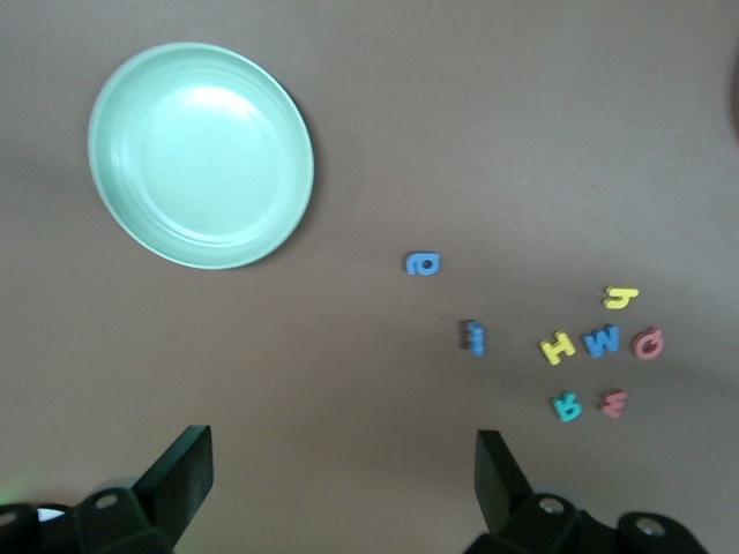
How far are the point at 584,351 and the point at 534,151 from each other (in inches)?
9.54

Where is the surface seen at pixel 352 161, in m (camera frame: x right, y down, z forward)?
(-0.020, -0.119, 0.439)

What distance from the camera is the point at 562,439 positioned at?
56.1cm

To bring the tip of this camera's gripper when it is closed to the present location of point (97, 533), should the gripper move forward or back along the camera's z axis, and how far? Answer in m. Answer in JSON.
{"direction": "back", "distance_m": 0.072}

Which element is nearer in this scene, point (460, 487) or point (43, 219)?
point (43, 219)

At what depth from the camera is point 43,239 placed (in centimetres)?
44.1

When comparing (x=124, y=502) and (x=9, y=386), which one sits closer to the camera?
(x=124, y=502)

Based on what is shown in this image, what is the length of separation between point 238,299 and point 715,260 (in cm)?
53.1

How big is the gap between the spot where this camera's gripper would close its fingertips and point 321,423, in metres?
0.382

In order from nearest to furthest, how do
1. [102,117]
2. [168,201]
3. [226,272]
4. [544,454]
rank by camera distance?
1. [102,117]
2. [168,201]
3. [226,272]
4. [544,454]

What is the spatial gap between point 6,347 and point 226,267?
0.870 feet

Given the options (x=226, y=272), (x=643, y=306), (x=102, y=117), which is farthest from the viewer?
(x=643, y=306)

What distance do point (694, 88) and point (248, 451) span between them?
61.9 centimetres

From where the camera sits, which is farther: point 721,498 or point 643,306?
point 721,498

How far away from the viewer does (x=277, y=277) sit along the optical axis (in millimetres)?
470

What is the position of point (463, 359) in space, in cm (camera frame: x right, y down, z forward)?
(10.4, 8.9, 51.6)

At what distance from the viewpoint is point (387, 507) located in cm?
57.3

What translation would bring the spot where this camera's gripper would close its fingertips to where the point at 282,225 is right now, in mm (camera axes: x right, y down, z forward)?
(-78, -117, 269)

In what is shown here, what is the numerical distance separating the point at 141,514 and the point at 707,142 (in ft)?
1.870

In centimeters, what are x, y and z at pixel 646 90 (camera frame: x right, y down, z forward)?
(26.9, -18.9, 43.8)

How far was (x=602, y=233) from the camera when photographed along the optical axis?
0.481 metres

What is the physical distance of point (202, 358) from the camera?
49.2 cm

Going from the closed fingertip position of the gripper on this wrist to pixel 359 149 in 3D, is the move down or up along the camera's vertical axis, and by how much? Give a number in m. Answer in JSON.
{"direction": "up", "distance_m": 0.192}

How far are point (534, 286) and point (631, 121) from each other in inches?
7.54

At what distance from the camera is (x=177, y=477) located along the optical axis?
0.122 m

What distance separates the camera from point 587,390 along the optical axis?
0.541 m

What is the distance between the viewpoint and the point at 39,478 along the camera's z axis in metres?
0.523
